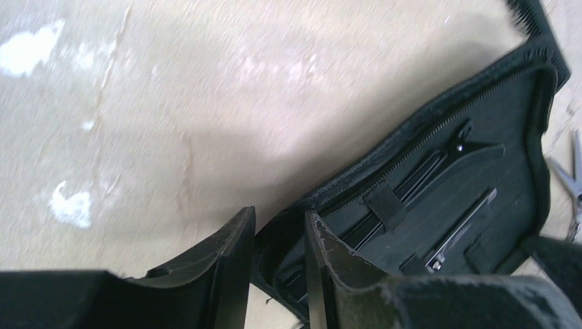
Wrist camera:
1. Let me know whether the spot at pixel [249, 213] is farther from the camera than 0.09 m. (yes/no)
yes
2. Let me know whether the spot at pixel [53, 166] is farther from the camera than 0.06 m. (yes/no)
yes
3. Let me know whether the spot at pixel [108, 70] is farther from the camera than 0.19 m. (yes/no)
no
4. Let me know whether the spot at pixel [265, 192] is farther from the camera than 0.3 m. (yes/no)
no
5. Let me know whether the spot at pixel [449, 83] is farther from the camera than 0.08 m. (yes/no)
yes
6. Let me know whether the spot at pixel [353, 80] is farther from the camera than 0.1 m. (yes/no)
yes
